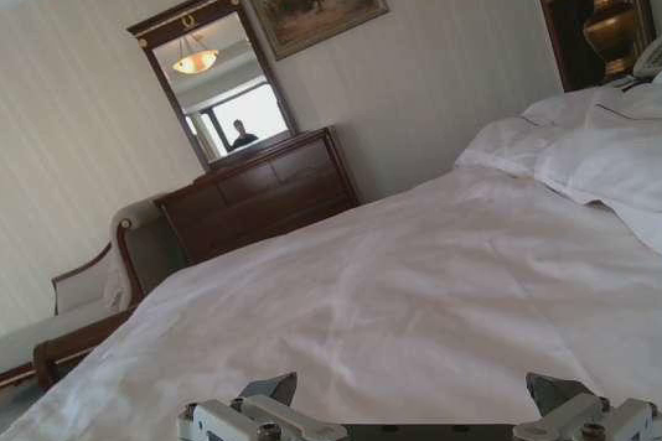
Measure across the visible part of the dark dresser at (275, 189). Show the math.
Physical span ≈ 113.3 cm
Edges: (172, 228), (342, 165)
Span in the image = √((342 − 172)² + (228 − 165)²) = 181 px
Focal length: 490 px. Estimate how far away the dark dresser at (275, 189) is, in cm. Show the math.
Distance = focal length × physical span / span in the image = 490 × 113.3 / 181 = 306.7 cm
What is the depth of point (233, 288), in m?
1.08
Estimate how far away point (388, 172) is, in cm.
344.7
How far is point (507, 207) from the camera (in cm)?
86.4
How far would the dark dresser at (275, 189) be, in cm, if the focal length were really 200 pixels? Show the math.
Distance = focal length × physical span / span in the image = 200 × 113.3 / 181 = 125.2 cm
